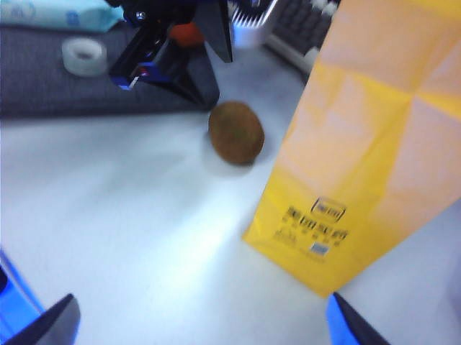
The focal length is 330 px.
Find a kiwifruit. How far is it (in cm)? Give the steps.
Position in the image: (235, 132)
Edges: (236, 100), (236, 165)
Apparent span = 165 - 100 = 65 px
Real span ≈ 7.2 cm
Depth = focal length · real span / apparent span = 330 · 7.2 / 65 = 36.6 cm
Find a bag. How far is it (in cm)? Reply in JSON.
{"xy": [374, 143], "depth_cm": 17.1}
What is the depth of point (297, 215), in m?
0.241
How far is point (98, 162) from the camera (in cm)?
33.6
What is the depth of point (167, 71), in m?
0.240
